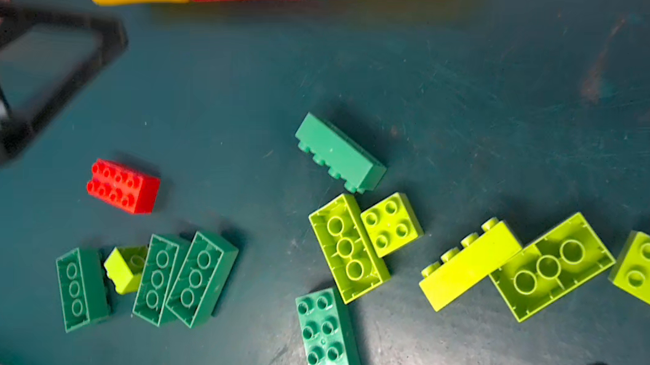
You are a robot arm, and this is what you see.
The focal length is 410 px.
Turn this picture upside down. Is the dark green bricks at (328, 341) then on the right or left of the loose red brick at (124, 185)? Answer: left
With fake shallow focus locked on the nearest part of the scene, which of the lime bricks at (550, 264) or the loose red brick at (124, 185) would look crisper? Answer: the lime bricks
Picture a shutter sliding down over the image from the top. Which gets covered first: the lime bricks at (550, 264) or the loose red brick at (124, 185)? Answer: the loose red brick
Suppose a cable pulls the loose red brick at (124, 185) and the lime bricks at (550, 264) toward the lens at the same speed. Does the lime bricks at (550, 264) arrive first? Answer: yes
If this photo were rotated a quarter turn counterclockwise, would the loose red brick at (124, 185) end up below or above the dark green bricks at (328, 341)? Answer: below
